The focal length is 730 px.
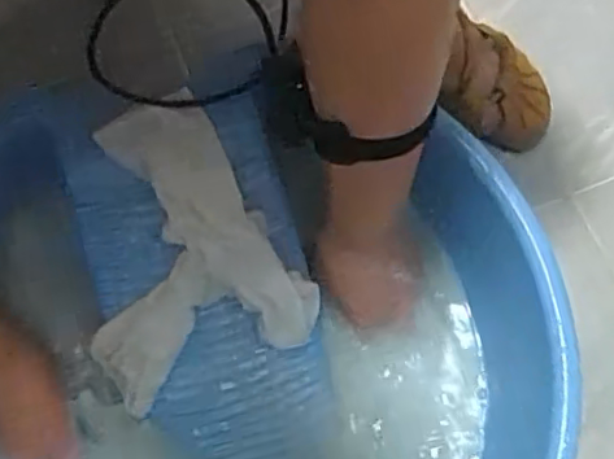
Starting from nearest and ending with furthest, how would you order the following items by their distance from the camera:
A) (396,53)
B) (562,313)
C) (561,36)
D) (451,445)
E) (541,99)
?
(396,53)
(562,313)
(451,445)
(541,99)
(561,36)

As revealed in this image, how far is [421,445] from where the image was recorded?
1.907 feet

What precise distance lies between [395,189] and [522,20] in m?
0.376

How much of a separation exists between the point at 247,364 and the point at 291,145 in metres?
0.174

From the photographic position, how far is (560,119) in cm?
76.2

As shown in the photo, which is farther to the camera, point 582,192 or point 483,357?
point 582,192

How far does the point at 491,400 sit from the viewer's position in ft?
1.938

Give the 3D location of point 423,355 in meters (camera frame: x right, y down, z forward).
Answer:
(0.096, 0.104, 0.601)

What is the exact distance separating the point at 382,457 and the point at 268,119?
0.280 m

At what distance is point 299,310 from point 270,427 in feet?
0.342

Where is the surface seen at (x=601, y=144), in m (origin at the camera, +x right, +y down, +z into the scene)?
(0.300, -0.087, 0.746)

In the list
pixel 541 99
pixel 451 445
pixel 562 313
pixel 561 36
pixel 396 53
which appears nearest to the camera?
pixel 396 53

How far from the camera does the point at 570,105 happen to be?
0.764 meters

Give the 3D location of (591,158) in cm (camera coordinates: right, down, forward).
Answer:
(28.9, -7.2, 74.3)

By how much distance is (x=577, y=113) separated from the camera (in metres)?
0.762

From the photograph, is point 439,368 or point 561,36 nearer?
point 439,368

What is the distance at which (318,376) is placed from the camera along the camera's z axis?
1.910 ft

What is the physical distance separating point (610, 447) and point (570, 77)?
0.376m

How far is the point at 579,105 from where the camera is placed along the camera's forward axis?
764mm

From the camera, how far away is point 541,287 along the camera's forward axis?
20.38 inches

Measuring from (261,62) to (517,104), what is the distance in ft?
0.920

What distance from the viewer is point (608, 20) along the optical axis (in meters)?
0.790

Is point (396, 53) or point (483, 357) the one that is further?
point (483, 357)
